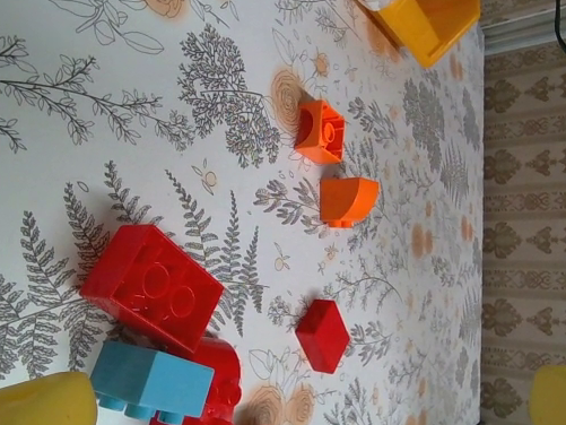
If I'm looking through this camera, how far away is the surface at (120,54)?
About 18.6 centimetres.
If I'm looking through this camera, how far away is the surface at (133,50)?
About 19.1 centimetres.
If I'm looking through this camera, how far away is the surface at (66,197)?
About 16.4 centimetres.
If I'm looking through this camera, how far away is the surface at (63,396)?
About 8.4 centimetres.
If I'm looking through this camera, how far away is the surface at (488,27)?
About 83.9 centimetres.
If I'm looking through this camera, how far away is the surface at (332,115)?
About 29.8 centimetres.
